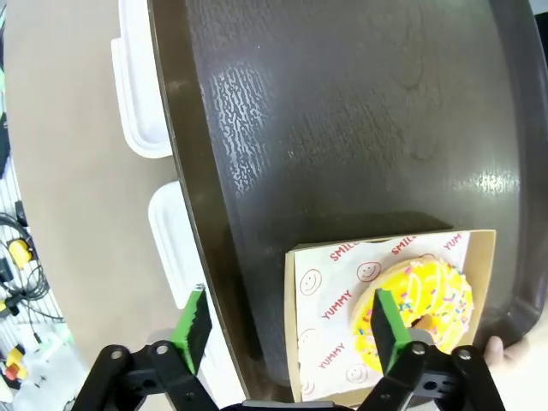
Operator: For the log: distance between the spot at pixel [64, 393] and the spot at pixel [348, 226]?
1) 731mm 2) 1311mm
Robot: 1
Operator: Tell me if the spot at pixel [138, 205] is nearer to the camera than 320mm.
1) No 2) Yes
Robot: 1
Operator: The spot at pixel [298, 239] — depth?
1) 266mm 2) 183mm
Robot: 1
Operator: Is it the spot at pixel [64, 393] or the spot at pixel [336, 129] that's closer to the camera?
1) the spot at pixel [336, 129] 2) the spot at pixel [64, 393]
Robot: 1
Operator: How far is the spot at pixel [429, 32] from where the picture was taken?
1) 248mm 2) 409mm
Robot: 1
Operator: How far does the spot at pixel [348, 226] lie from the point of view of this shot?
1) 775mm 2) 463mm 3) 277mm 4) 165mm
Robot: 3
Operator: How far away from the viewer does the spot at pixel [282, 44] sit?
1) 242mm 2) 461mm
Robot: 1
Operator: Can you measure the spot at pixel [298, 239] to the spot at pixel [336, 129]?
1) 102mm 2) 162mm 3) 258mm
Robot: 1
